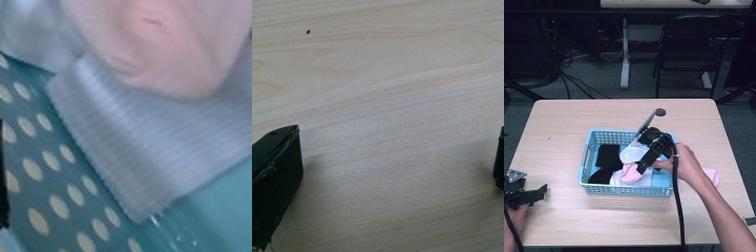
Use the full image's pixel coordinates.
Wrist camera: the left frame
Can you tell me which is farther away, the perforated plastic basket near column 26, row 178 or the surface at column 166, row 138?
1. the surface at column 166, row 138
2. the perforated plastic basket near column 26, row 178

1. the surface at column 166, row 138

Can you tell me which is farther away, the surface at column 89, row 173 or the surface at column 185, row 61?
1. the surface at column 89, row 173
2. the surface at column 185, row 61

1. the surface at column 89, row 173

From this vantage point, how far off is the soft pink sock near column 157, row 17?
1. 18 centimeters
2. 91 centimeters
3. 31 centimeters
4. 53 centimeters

1. 18 centimeters

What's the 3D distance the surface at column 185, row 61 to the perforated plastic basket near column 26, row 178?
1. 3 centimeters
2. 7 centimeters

2. 7 centimeters

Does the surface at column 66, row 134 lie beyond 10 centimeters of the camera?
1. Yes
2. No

1. Yes

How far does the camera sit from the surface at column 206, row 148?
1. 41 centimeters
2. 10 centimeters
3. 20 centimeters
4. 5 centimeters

3. 20 centimeters

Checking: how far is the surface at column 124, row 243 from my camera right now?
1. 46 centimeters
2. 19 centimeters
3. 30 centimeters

2. 19 centimeters

